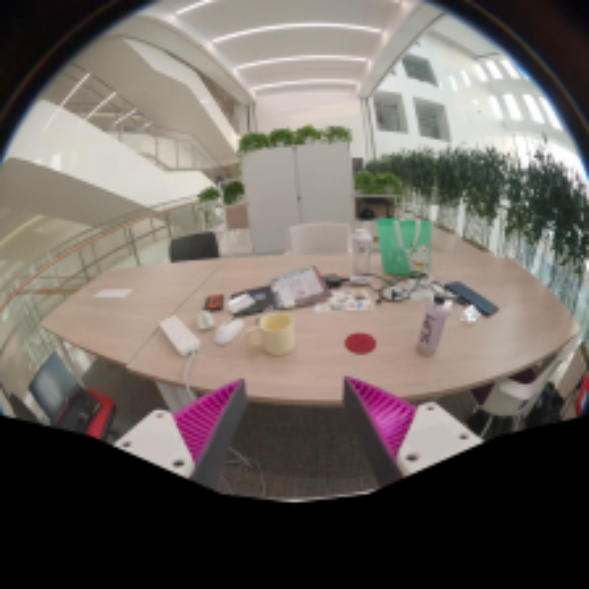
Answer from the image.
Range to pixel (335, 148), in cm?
267.7 centimeters
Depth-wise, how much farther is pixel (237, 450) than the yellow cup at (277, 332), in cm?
61.9 centimeters
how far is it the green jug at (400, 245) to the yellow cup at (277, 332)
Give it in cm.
71.1 centimeters
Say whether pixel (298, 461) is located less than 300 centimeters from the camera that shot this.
yes
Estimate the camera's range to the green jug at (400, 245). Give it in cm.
94.8 centimeters
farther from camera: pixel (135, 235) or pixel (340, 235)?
pixel (135, 235)
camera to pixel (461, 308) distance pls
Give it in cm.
71.4 centimeters
